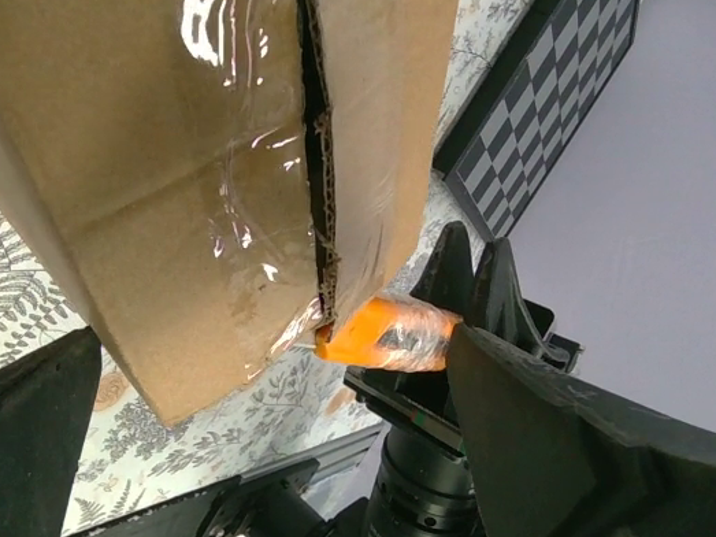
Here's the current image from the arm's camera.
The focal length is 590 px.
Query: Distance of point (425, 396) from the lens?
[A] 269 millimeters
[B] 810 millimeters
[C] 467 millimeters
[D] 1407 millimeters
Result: A
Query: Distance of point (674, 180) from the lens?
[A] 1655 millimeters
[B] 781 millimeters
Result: B
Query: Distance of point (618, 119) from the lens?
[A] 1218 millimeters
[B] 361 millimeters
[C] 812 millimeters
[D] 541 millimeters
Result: C
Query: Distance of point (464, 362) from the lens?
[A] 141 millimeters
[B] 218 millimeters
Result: A
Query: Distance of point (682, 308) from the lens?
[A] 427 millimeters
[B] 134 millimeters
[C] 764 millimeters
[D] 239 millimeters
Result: C
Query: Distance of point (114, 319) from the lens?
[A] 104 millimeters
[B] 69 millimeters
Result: A
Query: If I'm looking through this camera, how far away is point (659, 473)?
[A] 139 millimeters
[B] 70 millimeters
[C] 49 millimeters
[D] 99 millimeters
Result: B
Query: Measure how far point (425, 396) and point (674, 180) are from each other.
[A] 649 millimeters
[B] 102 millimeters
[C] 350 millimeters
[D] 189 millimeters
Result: A
